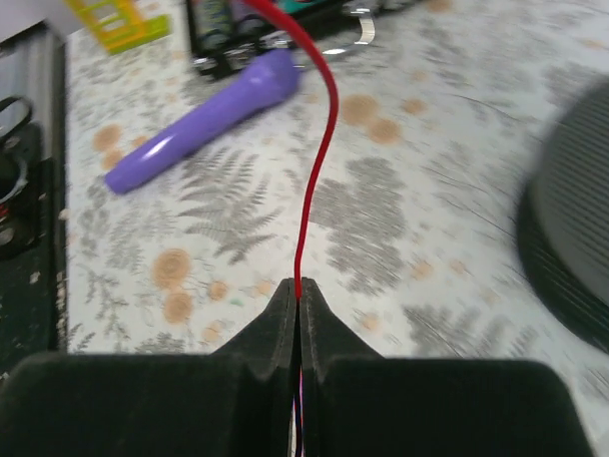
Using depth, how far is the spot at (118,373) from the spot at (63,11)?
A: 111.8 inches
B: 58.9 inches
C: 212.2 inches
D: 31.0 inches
D
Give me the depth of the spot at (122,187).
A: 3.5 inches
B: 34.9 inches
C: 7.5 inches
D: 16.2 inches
D
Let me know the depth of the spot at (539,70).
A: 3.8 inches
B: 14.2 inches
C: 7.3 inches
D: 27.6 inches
B
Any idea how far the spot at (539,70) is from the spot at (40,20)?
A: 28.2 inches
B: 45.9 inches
A
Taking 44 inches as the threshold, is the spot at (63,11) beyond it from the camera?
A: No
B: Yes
A
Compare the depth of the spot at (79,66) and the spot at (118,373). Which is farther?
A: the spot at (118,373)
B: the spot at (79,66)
B
